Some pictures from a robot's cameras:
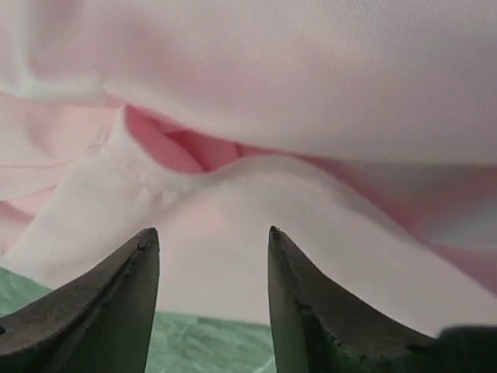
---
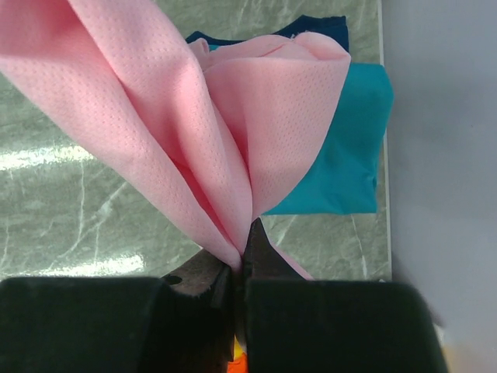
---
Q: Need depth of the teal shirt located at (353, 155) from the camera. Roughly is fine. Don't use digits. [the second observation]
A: Three hundred forty-nine millimetres.
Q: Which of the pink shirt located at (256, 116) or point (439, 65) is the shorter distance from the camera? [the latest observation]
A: The pink shirt located at (256, 116).
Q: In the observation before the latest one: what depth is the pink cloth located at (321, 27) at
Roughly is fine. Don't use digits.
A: One hundred forty-three millimetres.
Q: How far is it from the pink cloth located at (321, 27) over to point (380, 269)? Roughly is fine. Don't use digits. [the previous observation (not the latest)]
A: Eighty-eight millimetres.
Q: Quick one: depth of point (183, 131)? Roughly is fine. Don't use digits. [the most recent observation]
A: Ninety-three millimetres.
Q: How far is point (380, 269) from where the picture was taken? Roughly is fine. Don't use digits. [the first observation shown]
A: One hundred eighty-one millimetres.
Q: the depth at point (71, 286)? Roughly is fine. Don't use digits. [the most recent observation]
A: Thirty-three millimetres.
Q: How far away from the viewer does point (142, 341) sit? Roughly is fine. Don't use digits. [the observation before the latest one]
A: One hundred twenty-three millimetres.
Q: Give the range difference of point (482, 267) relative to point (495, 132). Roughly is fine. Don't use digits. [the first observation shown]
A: Twenty-five millimetres.
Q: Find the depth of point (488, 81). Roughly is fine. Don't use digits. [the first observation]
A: One hundred thirty-one millimetres.
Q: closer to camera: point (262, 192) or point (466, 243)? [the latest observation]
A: Point (262, 192).
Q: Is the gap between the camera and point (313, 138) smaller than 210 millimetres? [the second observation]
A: Yes.
